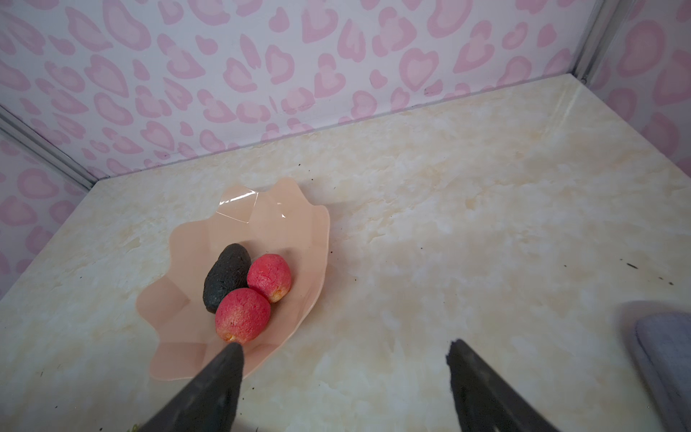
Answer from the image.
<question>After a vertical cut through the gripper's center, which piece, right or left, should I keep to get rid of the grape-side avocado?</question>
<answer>right</answer>
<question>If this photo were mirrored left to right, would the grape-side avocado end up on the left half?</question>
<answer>no</answer>
